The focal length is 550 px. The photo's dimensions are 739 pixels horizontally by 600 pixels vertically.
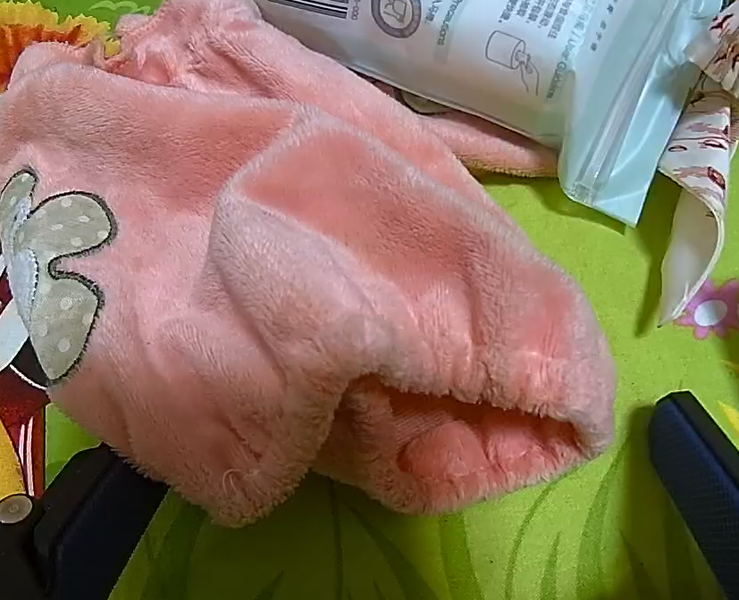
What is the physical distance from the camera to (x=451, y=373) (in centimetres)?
9.0

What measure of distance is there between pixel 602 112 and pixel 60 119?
0.13 metres

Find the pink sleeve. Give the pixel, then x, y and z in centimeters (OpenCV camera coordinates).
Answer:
(268,242), at (-1.6, -0.9, 8.6)

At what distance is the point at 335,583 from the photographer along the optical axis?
0.330 feet

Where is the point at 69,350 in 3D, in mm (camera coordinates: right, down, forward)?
(-52, 10, 85)

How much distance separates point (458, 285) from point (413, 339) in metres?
0.01

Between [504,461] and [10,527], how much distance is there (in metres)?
0.09

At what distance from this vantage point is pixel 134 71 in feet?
0.41

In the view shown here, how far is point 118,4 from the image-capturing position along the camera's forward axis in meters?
0.22

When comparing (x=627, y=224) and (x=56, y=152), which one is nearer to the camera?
(x=56, y=152)

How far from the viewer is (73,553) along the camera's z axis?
2.77 inches

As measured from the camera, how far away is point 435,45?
12.9 cm

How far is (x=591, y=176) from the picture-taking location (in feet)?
0.43

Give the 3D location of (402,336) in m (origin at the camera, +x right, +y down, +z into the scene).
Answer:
(0.005, 0.006, 0.087)

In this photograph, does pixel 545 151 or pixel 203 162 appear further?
pixel 545 151

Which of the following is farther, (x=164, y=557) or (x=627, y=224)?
(x=627, y=224)

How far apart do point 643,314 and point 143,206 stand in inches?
4.59

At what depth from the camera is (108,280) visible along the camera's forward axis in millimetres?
90
